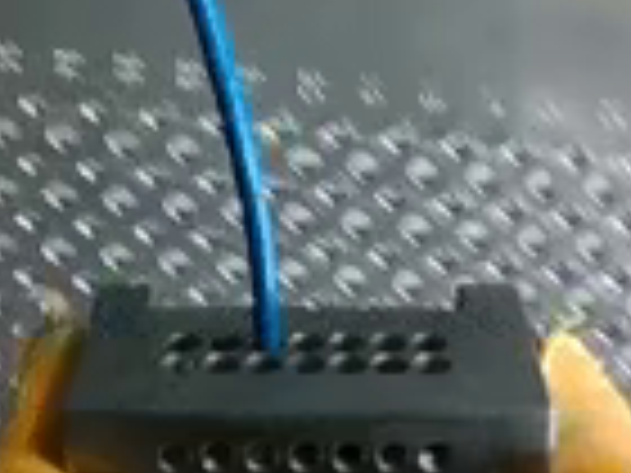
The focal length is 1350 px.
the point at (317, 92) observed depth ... 44.2 cm
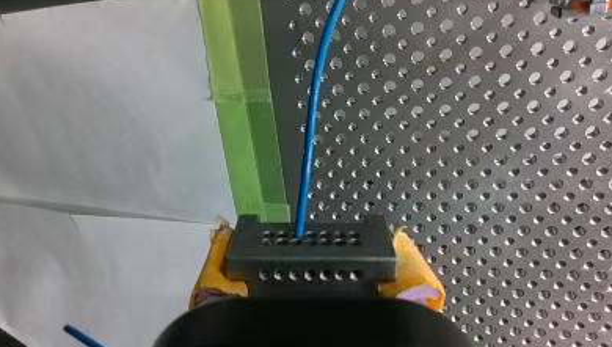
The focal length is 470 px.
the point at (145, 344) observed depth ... 55.0 cm
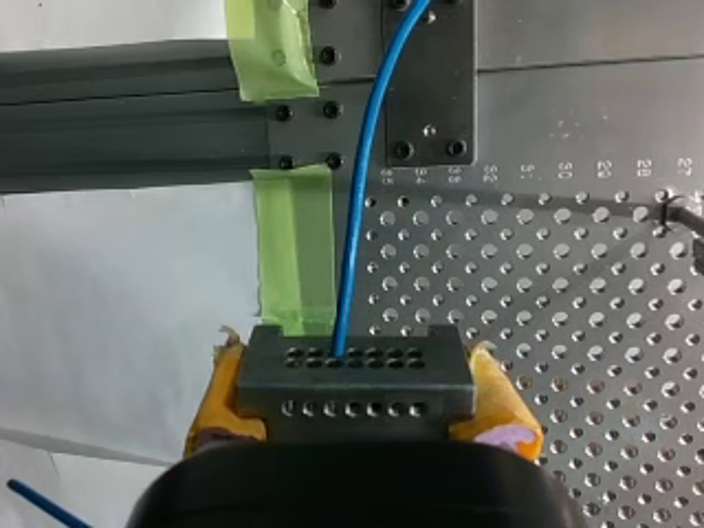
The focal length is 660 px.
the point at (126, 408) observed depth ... 47.5 cm
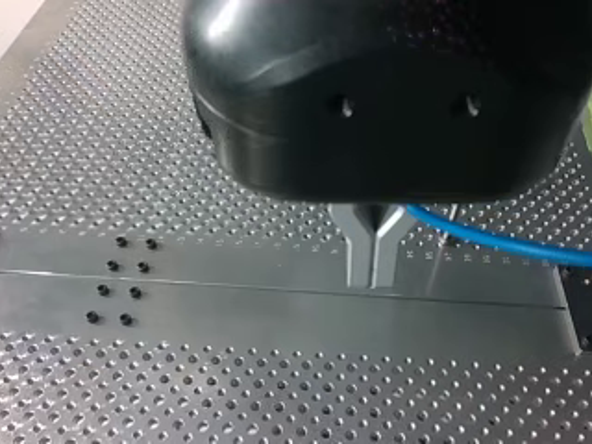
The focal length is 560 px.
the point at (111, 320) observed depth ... 52.5 cm
